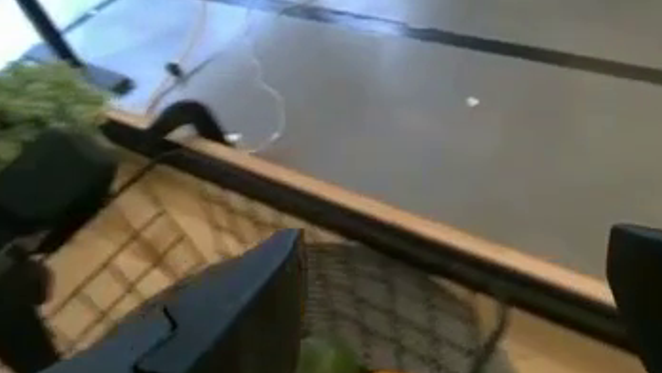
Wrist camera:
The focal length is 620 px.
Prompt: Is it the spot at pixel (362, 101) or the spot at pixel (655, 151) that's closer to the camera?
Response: the spot at pixel (655, 151)

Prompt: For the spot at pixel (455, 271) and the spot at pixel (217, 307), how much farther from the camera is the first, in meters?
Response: 0.38 metres

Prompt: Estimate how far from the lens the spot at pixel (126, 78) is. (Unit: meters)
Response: 2.60 metres

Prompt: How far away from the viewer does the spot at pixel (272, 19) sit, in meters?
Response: 2.65 metres

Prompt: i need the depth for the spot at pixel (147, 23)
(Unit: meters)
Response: 2.94 metres

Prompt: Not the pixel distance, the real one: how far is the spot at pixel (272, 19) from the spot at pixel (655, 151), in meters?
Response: 1.67 metres

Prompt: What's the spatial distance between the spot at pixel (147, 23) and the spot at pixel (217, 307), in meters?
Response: 3.08 metres

